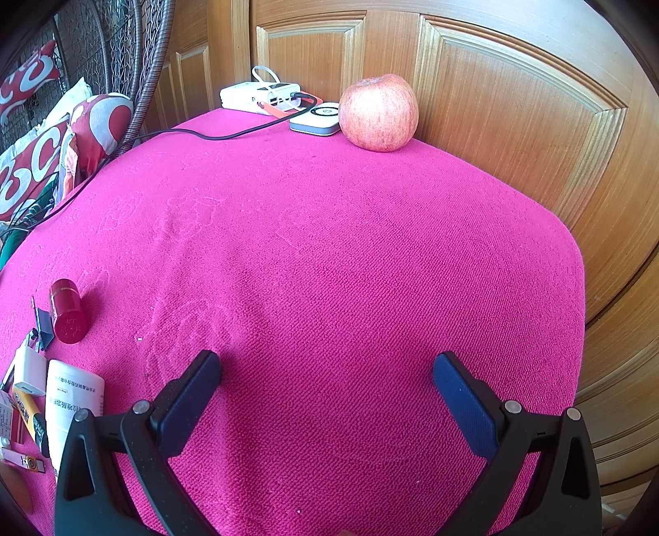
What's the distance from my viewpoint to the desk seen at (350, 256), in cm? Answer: 15.2 cm.
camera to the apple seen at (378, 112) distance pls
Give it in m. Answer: It's 0.191 m away.
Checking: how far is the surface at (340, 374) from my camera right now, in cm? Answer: 11.1 cm, roughly.
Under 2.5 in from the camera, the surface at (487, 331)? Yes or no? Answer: no
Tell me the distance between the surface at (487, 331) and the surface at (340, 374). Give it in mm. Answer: Around 86 mm, point to point.
